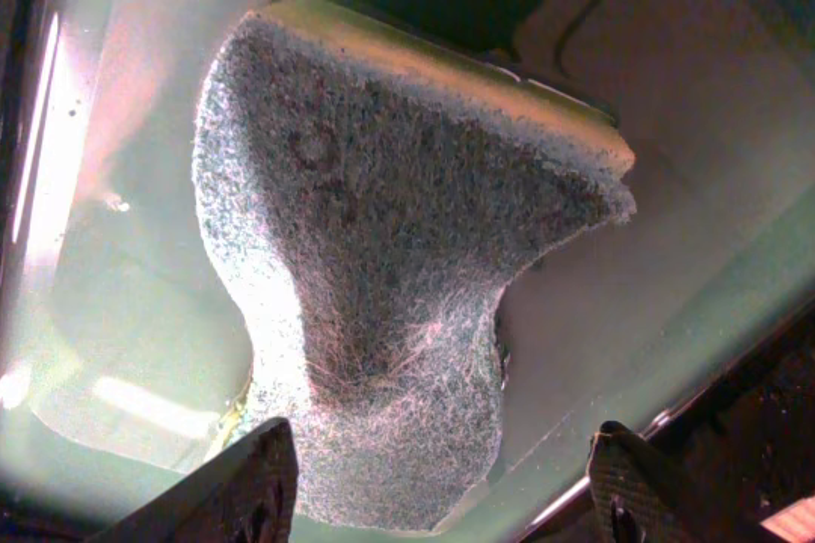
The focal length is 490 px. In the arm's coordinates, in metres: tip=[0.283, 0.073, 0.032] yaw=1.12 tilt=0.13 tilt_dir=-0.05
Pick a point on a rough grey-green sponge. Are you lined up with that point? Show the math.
Rough grey-green sponge: pixel (388, 195)
Where the gripper would land: (437, 394)
Gap right in the image ≈ -0.008 m
Gap up in the image ≈ 0.048 m
Image right, in the arm's axes = (cos(yaw), sin(yaw)) = (cos(1.12), sin(1.12)) = (0.436, 0.900)
Image up, in the arm's axes = (-sin(yaw), cos(yaw)) = (-0.900, 0.436)
Move = gap right × image right + gap up × image up = -0.008 × (0.436, 0.900) + 0.048 × (-0.900, 0.436) = (-0.047, 0.014) m
Target = tip + move = (0.283, 0.073) + (-0.047, 0.014) = (0.236, 0.087) m
Distance to move = √((-0.047)² + 0.014²) = 0.049 m
Lined up (within 0.02 m)? 0.049 ≥ 0.02, so no
